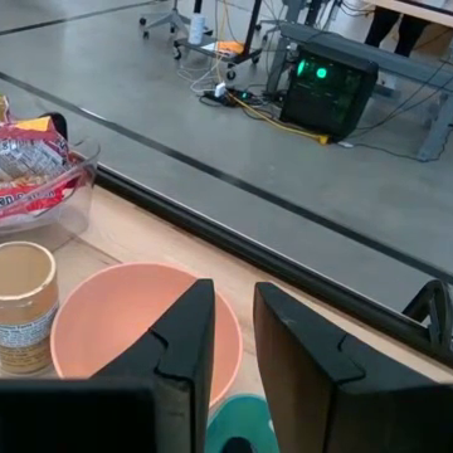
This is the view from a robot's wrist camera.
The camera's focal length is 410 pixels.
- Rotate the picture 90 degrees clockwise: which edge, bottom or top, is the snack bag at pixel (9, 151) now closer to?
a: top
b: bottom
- a
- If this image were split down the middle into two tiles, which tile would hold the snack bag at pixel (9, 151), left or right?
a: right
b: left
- b
